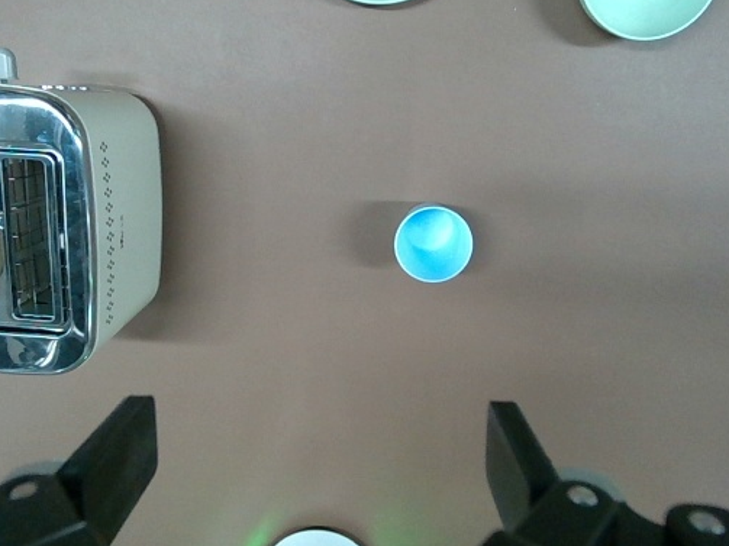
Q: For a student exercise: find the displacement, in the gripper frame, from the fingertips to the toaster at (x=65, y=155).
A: 22.8 cm to the left; 8.8 cm up; 29.9 cm forward
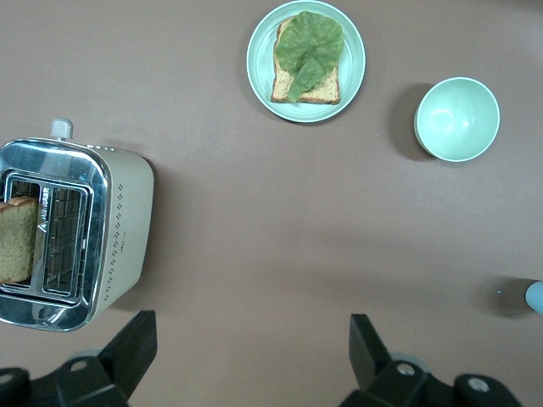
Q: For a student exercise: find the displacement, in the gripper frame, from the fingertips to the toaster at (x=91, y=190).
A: 22.3 cm to the left; 6.1 cm up; 25.7 cm forward
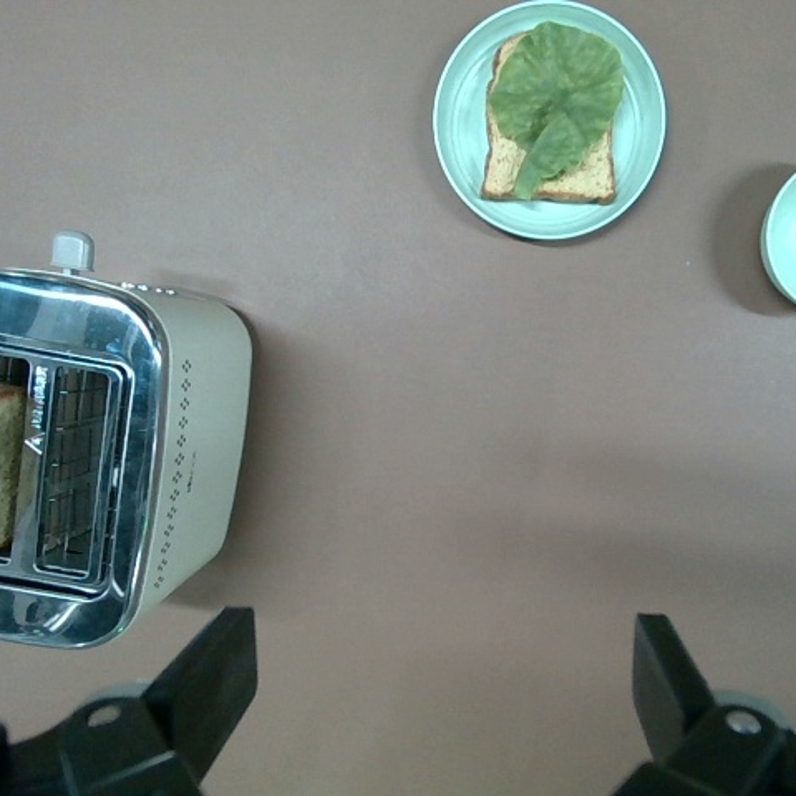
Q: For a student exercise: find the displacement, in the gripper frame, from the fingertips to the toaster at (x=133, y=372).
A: 22.0 cm to the left; 6.1 cm up; 25.8 cm forward
